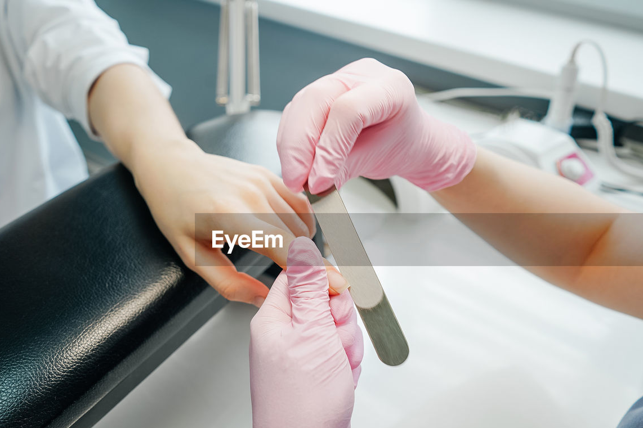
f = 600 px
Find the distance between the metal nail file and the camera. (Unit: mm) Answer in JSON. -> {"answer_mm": 455}
